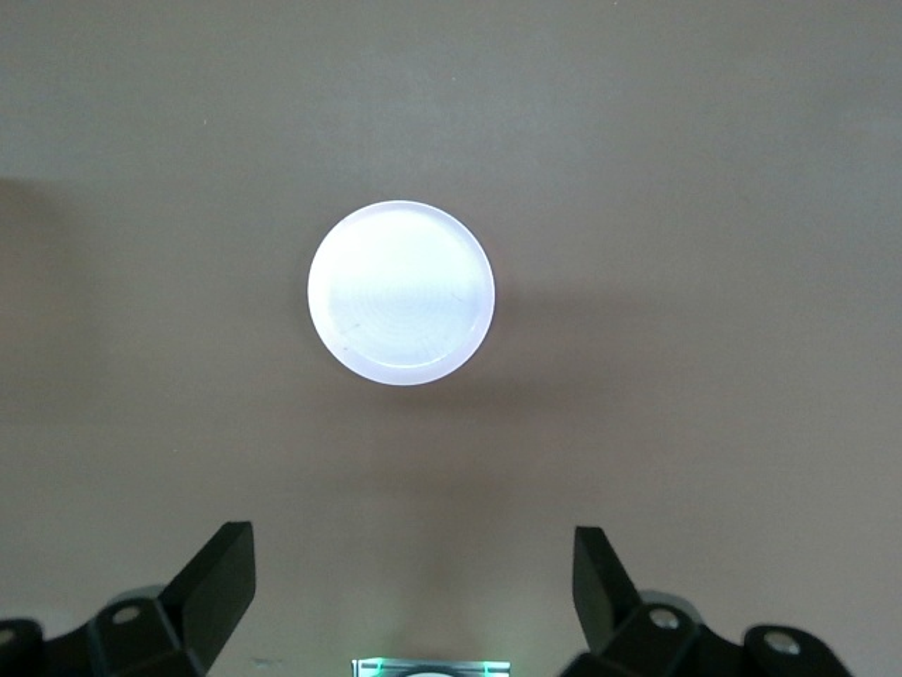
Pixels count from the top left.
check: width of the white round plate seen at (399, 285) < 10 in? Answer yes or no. Yes
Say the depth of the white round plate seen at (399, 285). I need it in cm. 55.4 cm
